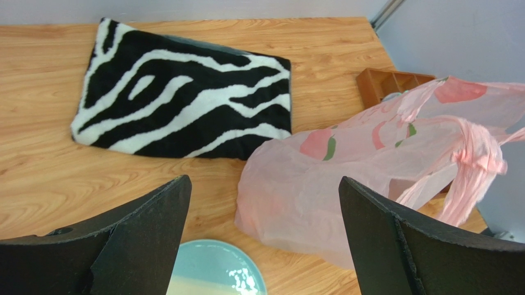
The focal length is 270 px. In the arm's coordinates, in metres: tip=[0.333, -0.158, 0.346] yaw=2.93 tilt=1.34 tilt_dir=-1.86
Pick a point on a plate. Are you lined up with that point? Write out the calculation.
Plate: at (215, 271)
Where the gripper would land if lowered straight down: (199, 244)
Offset right in the picture ≈ 0.031 m
Offset up in the picture ≈ -0.038 m
Picture right, in the arm's axes = (cos(yaw), sin(yaw)) = (cos(2.93), sin(2.93)) = (-0.978, 0.210)
Picture up, in the arm's axes = (-sin(yaw), cos(yaw)) = (-0.210, -0.978)
Move = offset right * picture right + offset up * picture up = 0.031 * (-0.978, 0.210) + (-0.038) * (-0.210, -0.978) = (-0.022, 0.044) m
Target = tip + move = (0.333, -0.158) + (-0.022, 0.044) = (0.311, -0.114) m
Length of the move = sqrt((-0.022)^2 + 0.044^2) = 0.049 m
Lined up (within 0.02 m)? 0.049 >= 0.02, so no
